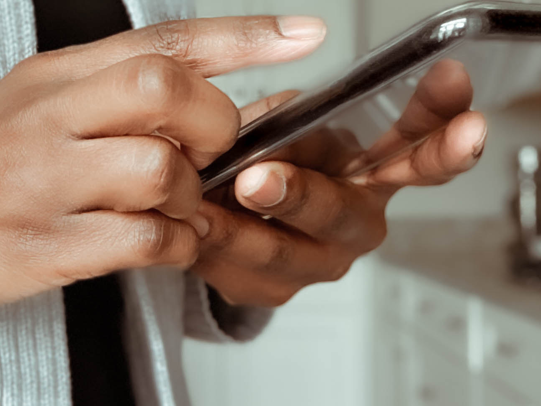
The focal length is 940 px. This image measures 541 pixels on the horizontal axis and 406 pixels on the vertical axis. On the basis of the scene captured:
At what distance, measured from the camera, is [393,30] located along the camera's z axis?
2.98 m

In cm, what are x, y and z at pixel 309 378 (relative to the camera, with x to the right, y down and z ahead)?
(12, 58, 313)

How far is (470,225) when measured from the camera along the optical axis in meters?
3.11

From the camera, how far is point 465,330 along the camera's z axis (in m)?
2.08

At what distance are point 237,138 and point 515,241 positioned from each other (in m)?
2.77

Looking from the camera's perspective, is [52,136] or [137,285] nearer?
[52,136]

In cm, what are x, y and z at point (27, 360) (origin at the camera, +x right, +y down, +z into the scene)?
(-12, 8, 44)

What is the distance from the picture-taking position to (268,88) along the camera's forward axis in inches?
19.3

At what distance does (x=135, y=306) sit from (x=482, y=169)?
269 cm

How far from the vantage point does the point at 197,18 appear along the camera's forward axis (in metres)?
0.37

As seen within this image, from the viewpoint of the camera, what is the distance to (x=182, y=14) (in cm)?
58

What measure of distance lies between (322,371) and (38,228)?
9.38ft

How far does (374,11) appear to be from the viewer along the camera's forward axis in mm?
3022

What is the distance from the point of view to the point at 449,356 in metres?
2.22

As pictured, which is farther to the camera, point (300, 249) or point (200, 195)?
point (300, 249)

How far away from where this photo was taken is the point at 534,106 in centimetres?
296

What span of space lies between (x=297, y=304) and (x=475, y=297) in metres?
1.17

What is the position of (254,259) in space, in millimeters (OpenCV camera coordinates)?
(-8, 28, 467)

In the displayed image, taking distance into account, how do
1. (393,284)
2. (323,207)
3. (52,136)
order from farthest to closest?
(393,284)
(323,207)
(52,136)

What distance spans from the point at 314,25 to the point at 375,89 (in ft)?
0.11

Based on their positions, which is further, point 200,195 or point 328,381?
point 328,381

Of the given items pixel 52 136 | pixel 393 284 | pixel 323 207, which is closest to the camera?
pixel 52 136

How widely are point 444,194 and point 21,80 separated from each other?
284 centimetres
